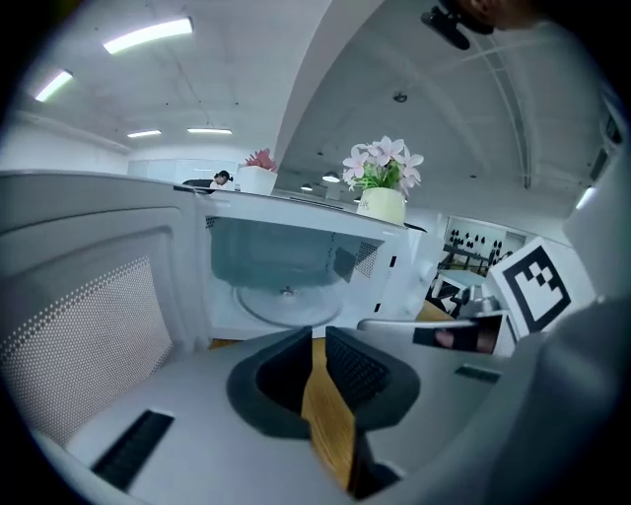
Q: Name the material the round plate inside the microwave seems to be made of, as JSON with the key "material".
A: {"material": "glass"}
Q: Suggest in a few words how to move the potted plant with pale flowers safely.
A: Grip the pot, keep it upright
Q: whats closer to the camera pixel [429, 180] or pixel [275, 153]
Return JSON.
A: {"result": "pixel [275, 153]"}
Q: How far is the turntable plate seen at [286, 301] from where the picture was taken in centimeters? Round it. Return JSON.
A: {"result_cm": 33}
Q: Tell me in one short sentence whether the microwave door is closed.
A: No, the microwave door is open.
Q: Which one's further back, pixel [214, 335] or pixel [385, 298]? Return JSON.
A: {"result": "pixel [385, 298]"}
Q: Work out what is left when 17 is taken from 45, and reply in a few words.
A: 28 is left
